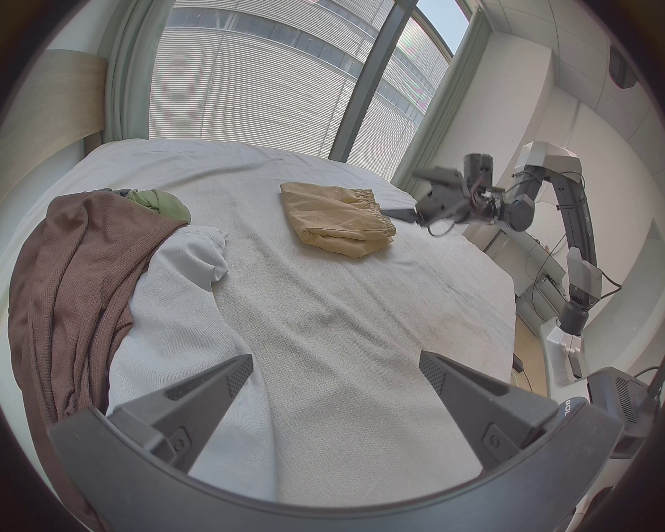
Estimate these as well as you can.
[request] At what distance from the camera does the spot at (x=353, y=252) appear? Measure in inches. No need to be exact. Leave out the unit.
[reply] 13
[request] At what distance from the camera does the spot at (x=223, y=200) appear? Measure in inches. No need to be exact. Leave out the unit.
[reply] 13
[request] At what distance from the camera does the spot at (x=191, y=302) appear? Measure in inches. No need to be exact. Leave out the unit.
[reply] 5
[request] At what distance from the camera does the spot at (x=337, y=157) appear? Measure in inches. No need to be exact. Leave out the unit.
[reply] 53
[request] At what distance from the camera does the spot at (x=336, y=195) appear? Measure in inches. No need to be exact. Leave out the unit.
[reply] 17
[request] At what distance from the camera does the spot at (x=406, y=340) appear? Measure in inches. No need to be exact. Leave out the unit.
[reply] 9
